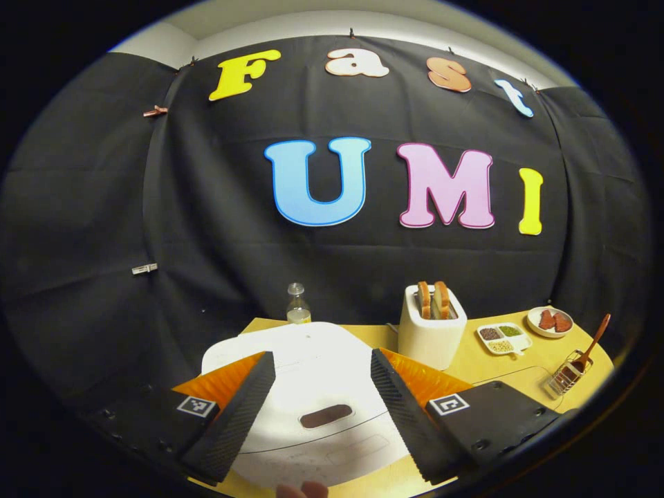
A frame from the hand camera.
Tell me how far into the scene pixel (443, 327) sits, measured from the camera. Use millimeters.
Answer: Looks like 354 mm.
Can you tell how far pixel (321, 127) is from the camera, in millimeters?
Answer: It's 585 mm away.
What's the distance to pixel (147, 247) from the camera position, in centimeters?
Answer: Its depth is about 62.0 cm.
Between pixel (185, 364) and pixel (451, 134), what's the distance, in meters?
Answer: It comes to 1.474 m.
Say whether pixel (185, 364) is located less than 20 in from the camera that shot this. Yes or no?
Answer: no
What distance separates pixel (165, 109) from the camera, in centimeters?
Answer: Somewhere near 54.3 cm.
